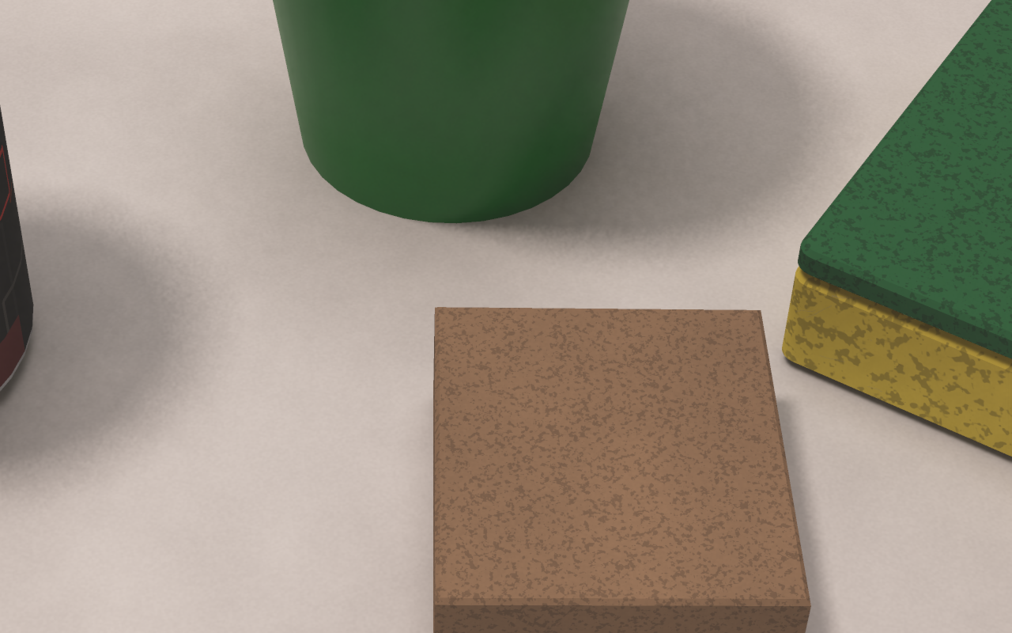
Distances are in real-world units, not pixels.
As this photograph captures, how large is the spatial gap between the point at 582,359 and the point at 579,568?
0.157 feet

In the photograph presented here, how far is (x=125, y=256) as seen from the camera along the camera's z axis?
416 millimetres

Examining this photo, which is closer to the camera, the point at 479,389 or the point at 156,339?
the point at 479,389

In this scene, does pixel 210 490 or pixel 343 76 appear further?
pixel 343 76

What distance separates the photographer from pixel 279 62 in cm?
46.5

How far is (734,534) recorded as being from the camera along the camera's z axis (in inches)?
13.21

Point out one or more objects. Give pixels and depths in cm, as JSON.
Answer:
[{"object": "box", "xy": [610, 475], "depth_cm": 34.4}]

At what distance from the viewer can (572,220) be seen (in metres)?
0.429

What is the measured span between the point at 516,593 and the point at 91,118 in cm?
17.7

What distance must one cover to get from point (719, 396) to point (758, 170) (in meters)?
0.098

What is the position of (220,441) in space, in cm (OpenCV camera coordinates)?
(-5.3, 2.3, 38.0)

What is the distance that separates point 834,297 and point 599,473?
2.61 inches

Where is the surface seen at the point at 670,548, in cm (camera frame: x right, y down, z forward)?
(2.7, 3.8, 33.3)

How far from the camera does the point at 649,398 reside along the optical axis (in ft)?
1.173

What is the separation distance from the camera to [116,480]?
37.2cm

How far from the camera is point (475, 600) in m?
0.324

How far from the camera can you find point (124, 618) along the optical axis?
0.349 metres

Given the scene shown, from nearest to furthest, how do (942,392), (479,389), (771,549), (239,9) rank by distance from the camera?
(771,549) → (479,389) → (942,392) → (239,9)
